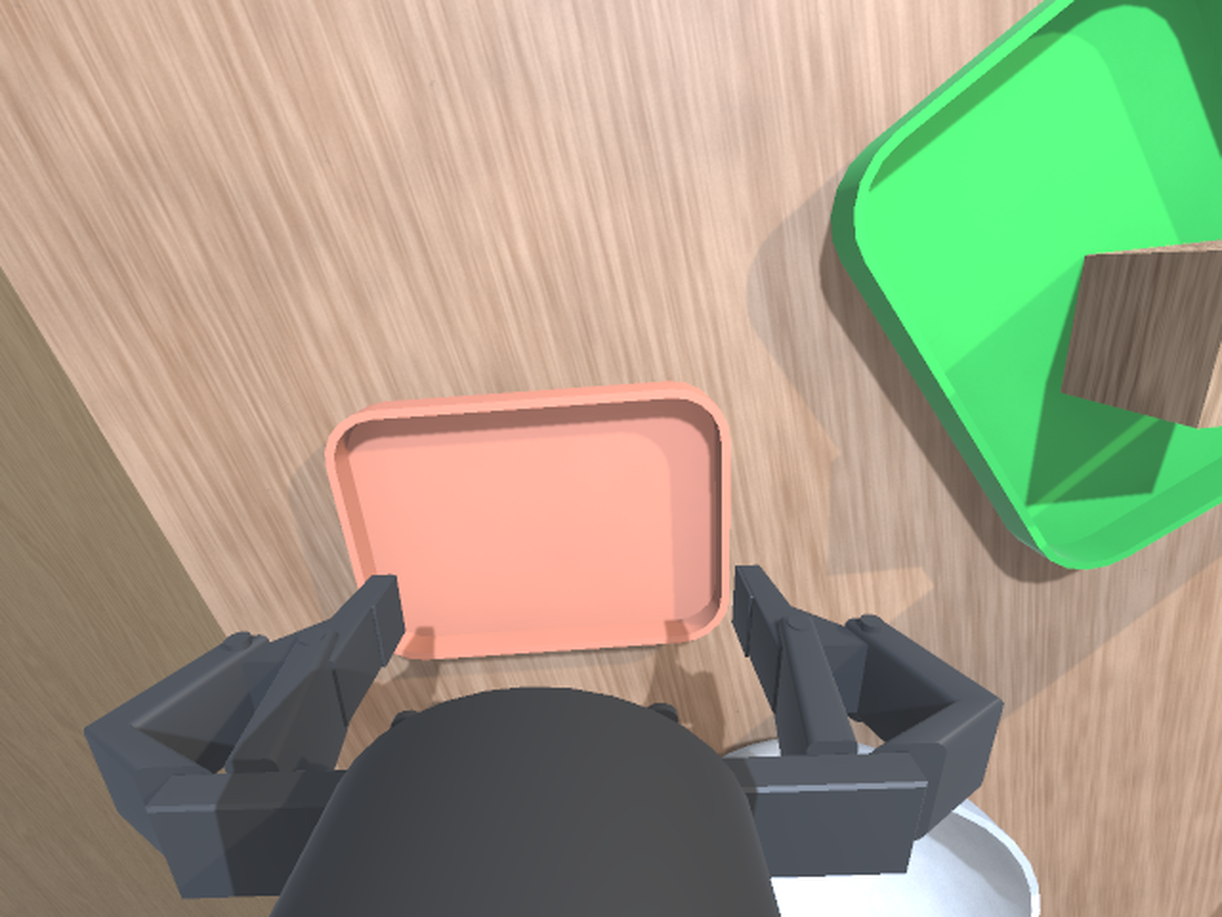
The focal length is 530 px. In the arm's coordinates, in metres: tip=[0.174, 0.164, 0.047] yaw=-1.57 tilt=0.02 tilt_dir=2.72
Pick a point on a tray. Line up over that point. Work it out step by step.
Tray: pixel (541, 516)
Where the gripper would land: (578, 503)
Offset right in the picture ≈ -0.014 m
Offset up in the picture ≈ -0.005 m
Picture right, in the arm's axes = (cos(yaw), sin(yaw)) = (cos(-1.57), sin(-1.57)) = (0.001, -1.000)
Picture up, in the arm's axes = (-sin(yaw), cos(yaw)) = (1.000, 0.001)
Move = offset right · picture right + offset up · picture up = -0.014 · (0.001, -1.000) + (-0.005) · (1.000, 0.001) = (-0.005, 0.014) m
New position = tip + move = (0.174, 0.164) + (-0.005, 0.014) = (0.169, 0.178) m
Length of the move = √((-0.005)² + 0.014²) = 0.015 m
Already lined up (within 0.02 m)? 0.015 < 0.02, so yes
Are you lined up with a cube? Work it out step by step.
Cube: pixel (1150, 333)
Where the gripper would land: (578, 503)
Offset right in the picture ≈ 0.168 m
Offset up in the picture ≈ 0.061 m
Picture right, in the arm's axes = (cos(yaw), sin(yaw)) = (cos(-1.57), sin(-1.57)) = (0.001, -1.000)
Picture up, in the arm's axes = (-sin(yaw), cos(yaw)) = (1.000, 0.001)
Move = offset right · picture right + offset up · picture up = 0.168 · (0.001, -1.000) + 0.061 · (1.000, 0.001) = (0.061, -0.168) m
New position = tip + move = (0.174, 0.164) + (0.061, -0.168) = (0.235, -0.004) m
Length of the move = √(0.061² + (-0.168)²) = 0.179 m
Lined up (within 0.02 m)? 0.179 ≥ 0.02, so no
